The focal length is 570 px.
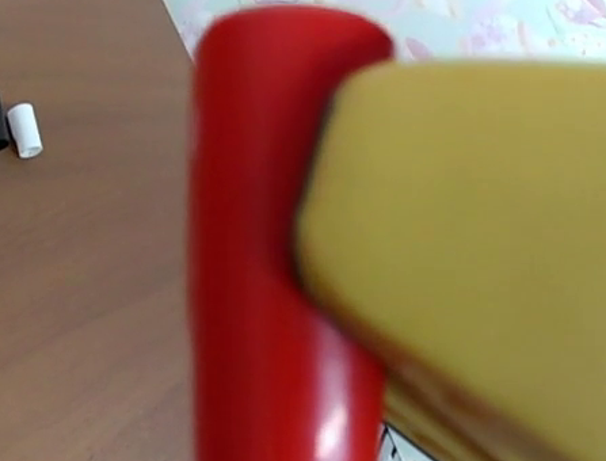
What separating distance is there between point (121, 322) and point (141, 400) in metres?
0.050

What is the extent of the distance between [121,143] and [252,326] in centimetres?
39.8

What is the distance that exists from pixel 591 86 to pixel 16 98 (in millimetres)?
367

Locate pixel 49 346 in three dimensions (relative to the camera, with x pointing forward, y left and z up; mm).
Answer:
(283, 137, -60)

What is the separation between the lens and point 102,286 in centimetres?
33.8

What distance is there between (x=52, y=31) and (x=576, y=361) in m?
0.441

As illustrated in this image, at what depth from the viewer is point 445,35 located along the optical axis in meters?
0.561

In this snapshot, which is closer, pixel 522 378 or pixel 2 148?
pixel 522 378

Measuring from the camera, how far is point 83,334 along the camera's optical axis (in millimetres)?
308

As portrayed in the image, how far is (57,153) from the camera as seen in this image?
346 millimetres

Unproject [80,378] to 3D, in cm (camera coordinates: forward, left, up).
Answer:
(29.2, 12.3, -8.0)

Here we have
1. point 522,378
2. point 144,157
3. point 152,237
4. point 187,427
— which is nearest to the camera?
point 522,378

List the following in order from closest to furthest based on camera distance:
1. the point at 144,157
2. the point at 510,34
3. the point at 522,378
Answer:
the point at 522,378, the point at 144,157, the point at 510,34

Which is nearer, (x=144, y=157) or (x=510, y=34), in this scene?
(x=144, y=157)

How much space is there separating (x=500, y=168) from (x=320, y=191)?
0.037 feet

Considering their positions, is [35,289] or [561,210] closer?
[561,210]

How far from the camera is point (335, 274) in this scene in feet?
0.114

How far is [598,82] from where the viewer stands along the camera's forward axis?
31mm

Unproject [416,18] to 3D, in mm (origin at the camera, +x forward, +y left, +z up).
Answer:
(566, -121, 227)

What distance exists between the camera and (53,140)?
13.60 inches

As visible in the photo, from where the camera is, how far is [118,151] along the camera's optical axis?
405 mm

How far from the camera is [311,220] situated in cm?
3.6

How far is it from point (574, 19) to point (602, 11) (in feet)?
0.118
